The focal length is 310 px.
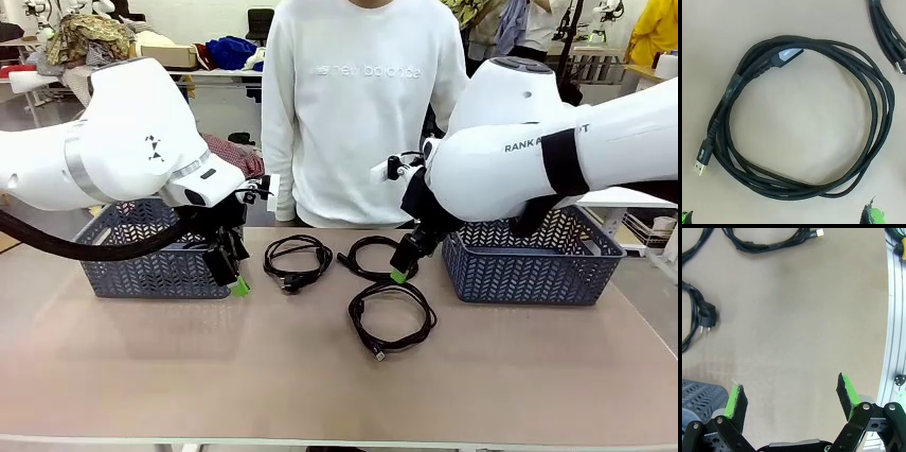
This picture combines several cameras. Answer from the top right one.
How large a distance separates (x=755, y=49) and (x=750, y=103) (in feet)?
0.175

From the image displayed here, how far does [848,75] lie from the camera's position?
1.033ft

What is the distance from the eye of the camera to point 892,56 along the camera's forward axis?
311 mm

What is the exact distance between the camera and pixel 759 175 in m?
0.308

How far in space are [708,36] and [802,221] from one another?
0.699ft

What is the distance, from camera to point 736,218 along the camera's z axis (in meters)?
0.310

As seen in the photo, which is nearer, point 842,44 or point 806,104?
point 842,44

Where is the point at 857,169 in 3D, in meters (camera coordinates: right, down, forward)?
(0.062, 0.056, 0.302)

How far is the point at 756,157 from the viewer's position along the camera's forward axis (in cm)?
30.9

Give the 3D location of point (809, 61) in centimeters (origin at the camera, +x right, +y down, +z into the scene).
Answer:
(1.5, -5.1, 31.1)

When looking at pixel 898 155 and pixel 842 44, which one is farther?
pixel 898 155

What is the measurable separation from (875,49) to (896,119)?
0.076m

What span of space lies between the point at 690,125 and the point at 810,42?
0.143 meters

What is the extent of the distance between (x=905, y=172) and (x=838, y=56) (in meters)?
0.146

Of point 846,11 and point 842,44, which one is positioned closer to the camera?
point 842,44

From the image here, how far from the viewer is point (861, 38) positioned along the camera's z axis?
31.5cm

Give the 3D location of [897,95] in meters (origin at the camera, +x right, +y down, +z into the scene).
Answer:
(0.110, -0.018, 0.320)

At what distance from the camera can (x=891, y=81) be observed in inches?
12.57

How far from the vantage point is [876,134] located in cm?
31.7

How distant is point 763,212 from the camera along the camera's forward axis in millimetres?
312

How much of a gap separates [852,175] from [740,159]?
11.1 centimetres
